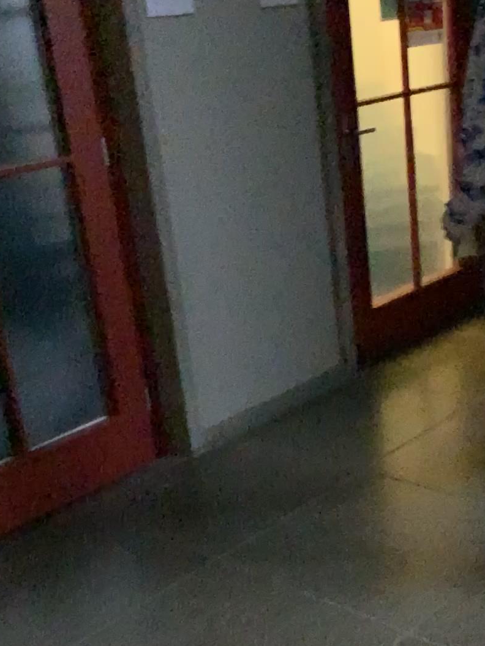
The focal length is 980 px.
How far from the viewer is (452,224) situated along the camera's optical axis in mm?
2653

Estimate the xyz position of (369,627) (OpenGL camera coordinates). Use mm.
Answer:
(314, -754, -2375)

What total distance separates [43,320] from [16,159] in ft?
2.01

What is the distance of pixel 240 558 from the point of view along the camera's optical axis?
2799mm

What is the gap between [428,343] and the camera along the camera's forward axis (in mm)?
4490

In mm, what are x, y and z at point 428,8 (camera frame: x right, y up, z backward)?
(849, 1424, -4521)

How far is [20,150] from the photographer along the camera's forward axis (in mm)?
3086

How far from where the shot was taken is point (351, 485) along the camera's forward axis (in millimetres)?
3175

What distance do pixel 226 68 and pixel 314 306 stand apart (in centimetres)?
103

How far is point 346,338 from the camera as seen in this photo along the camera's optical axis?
4.19 meters

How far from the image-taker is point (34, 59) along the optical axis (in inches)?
126

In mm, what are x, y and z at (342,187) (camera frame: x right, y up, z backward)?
(412, 558, -4085)

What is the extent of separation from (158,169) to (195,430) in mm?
948

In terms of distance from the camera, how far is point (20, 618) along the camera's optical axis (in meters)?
2.62

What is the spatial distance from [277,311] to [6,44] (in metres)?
1.42

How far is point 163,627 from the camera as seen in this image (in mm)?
2489
